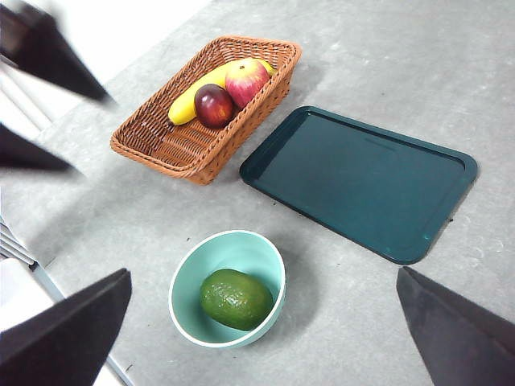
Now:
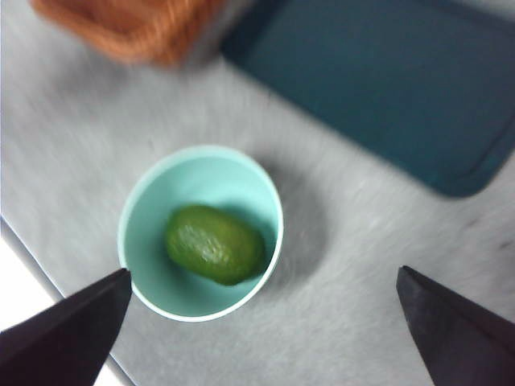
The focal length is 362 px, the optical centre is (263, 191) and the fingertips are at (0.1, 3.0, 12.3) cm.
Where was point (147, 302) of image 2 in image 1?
[182, 331]
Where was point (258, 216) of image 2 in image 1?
[267, 279]
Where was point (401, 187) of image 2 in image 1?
[369, 258]
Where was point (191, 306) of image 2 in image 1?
[217, 339]
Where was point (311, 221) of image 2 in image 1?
[306, 285]
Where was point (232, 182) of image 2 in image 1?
[249, 256]
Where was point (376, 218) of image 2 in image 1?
[352, 281]
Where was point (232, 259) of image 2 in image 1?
[250, 302]
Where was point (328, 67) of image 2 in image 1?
[314, 181]
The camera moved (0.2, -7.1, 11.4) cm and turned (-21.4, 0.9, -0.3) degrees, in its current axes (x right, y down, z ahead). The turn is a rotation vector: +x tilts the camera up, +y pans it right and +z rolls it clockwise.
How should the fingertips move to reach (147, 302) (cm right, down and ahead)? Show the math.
Same point in image 1: (182, 331)
Lens distortion: small
Without the rotation = (182, 331) rotated by (21.4, -0.9, 0.3) degrees = (181, 189)
Disparity in y = 189 - 302 = -113 px
Pixels from centre = 189 - 191 = -2 px
Depth = (focal length * move down - pixels from centre * move ahead) / disparity = (362 * (-7.1) - (-2) * 11.4) / (-113) = (-2570.2 - (-22.8)) / (-113) = -2547.4 / (-113) = 22.5 cm
Right of the camera = (x - centre x) * depth / focal length = (147 - 263) * 22.5 / 362 = -7.2 cm
Down from the camera = (y - centre y) * depth / focal length = (302 - 191) * 22.5 / 362 = 6.9 cm
Offset = (right, down, depth) - fingertips = (-7.2, 6.9, 22.5) - (0.1, 3.0, 12.3) = (-7.3, 3.9, 10.2) cm
Between the fingers? no
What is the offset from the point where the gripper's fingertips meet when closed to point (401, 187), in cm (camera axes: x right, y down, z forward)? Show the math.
Same point in image 1: (369, 258)
Lens distortion: small
Without the rotation = (369, 258) rotated by (21.4, -0.9, 0.3) degrees = (363, 122)
Disparity in y = 122 - 187 = -65 px
Pixels from centre = 122 - 191 = -69 px
Depth = (focal length * move down - pixels from centre * move ahead) / disparity = (362 * (-7.1) - (-69) * 11.4) / (-65) = (-2570.2 - (-786.6)) / (-65) = -1783.6 / (-65) = 27.4 cm
Right of the camera = (x - centre x) * depth / focal length = (401 - 263) * 27.4 / 362 = 10.4 cm
Down from the camera = (y - centre y) * depth / focal length = (187 - 191) * 27.4 / 362 = -0.3 cm
Offset = (right, down, depth) - fingertips = (10.4, -0.3, 27.4) - (0.1, 3.0, 12.3) = (10.3, -3.3, 15.1) cm
Between the fingers? no
